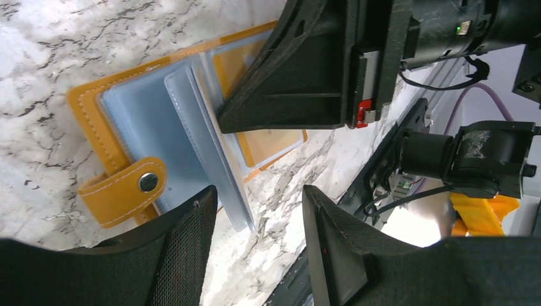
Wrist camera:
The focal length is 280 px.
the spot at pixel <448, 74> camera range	51 cm
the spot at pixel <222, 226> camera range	21 cm
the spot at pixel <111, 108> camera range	13 cm
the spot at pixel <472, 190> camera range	32 cm
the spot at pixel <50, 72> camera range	13 cm
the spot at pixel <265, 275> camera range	26 cm
